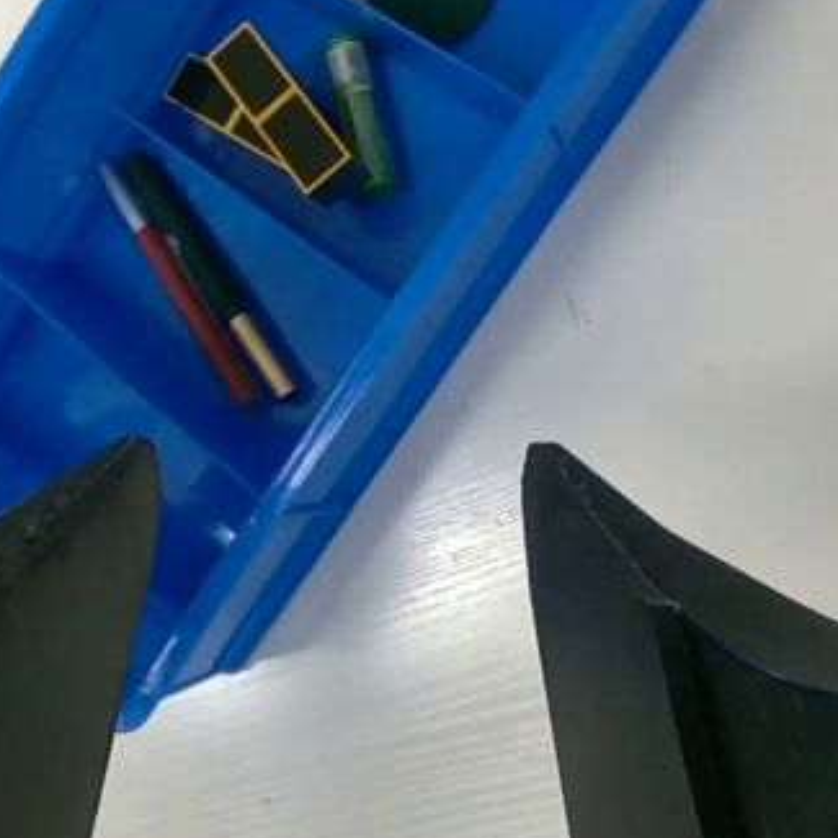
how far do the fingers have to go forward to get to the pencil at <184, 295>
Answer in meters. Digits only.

0.204

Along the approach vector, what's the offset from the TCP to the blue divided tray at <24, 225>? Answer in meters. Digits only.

0.231

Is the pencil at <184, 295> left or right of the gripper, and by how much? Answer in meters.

0.076 left

